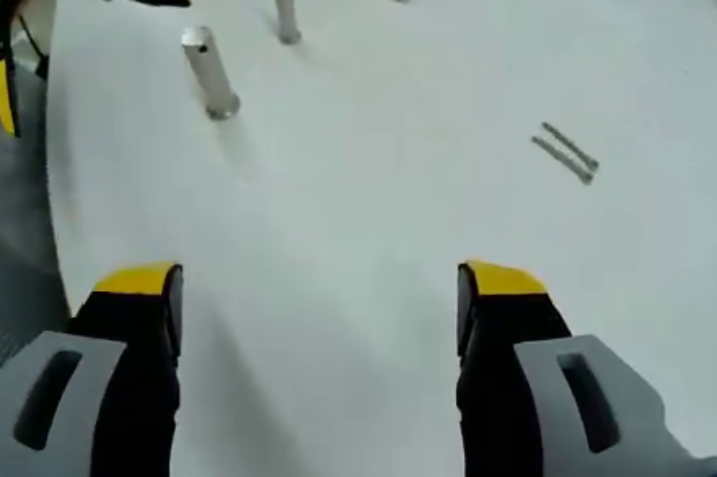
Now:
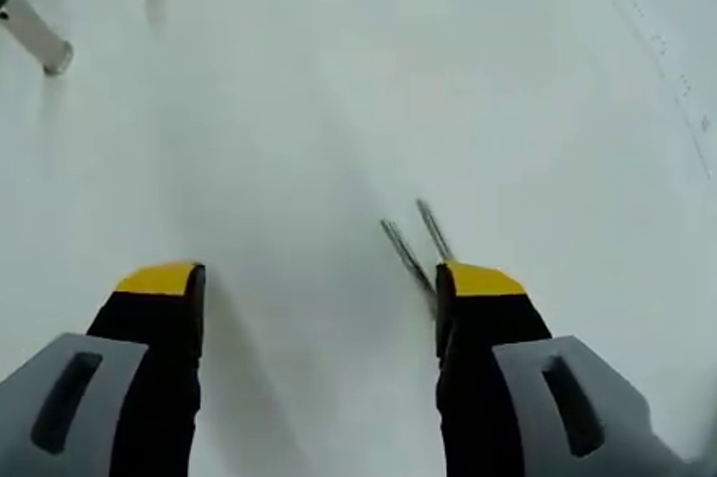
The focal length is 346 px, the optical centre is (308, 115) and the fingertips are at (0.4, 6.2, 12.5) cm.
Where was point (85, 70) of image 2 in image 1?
[261, 110]
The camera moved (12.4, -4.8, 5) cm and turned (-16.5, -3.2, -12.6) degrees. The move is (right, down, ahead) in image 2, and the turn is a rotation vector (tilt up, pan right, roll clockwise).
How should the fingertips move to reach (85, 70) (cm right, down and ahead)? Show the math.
In image 1: (261, 110)
Lens distortion: too large to triangulate
Estimated depth ≈ 17.6 cm
Right of the camera ≈ -13.5 cm
Down from the camera ≈ -2.7 cm
From the fingertips = (right, down, depth) - fingertips = (-13.5, -2.7, 17.6) - (0.4, 6.2, 12.5) = (-13.9, -8.9, 5.1) cm
Between the fingers? no
